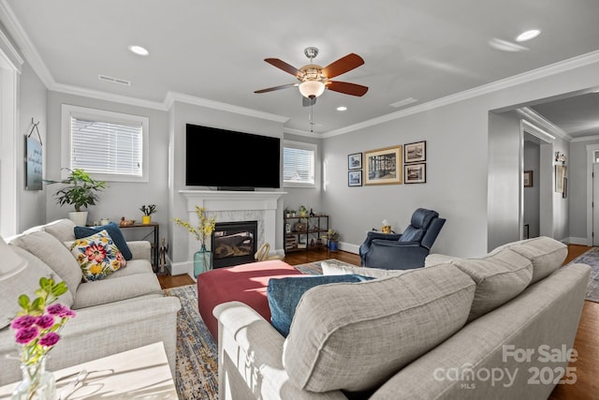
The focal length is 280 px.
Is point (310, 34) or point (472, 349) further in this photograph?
point (310, 34)

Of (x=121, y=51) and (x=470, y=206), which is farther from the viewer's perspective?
(x=470, y=206)

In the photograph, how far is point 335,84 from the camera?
9.00ft

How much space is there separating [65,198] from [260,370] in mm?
3935

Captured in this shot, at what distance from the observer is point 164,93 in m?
3.84

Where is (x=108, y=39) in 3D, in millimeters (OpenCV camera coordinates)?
(-1774, -1484, 2570)

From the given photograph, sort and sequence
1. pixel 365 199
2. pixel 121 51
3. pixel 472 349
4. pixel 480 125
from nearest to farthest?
pixel 472 349 < pixel 121 51 < pixel 480 125 < pixel 365 199

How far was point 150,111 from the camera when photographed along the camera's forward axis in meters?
4.21

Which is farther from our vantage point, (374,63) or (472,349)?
(374,63)

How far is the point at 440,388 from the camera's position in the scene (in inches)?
24.9

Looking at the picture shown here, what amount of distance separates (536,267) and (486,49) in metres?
2.33

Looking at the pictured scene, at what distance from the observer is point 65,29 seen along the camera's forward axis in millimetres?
2428

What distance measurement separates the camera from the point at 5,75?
94.0 inches

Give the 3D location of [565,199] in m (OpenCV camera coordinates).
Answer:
(6.34, -0.02, 6.60)

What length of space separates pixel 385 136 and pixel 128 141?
163 inches

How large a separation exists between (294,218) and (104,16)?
13.9 ft

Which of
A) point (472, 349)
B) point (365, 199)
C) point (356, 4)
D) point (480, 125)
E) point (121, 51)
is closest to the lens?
point (472, 349)

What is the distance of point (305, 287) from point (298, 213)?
4797 mm

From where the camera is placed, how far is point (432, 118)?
4195mm

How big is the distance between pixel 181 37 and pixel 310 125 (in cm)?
323

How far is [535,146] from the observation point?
259 inches

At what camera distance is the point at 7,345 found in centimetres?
106

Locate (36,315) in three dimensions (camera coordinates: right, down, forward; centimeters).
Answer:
(-70, 31, 74)
